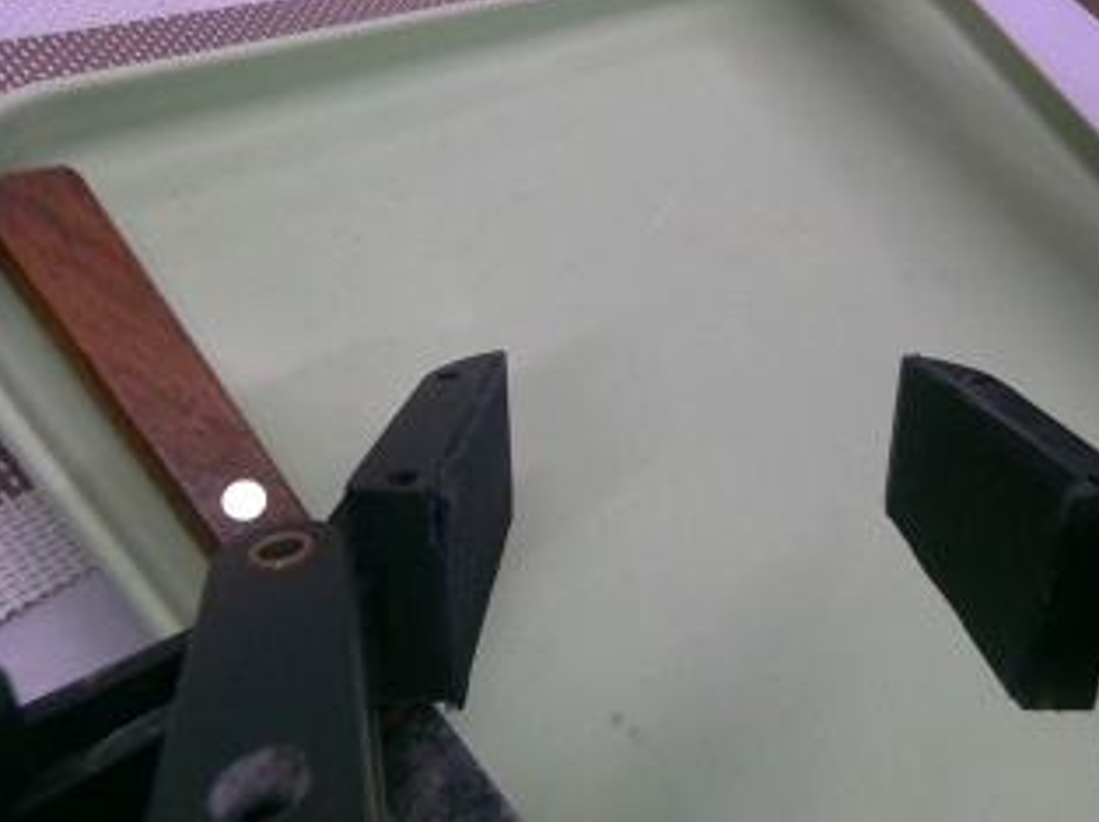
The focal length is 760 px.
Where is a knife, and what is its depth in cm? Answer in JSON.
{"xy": [127, 358], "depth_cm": 10.7}
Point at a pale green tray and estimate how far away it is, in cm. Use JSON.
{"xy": [792, 194], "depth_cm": 22.1}
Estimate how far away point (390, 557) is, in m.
0.072
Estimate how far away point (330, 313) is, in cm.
13.7
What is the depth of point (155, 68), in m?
0.131
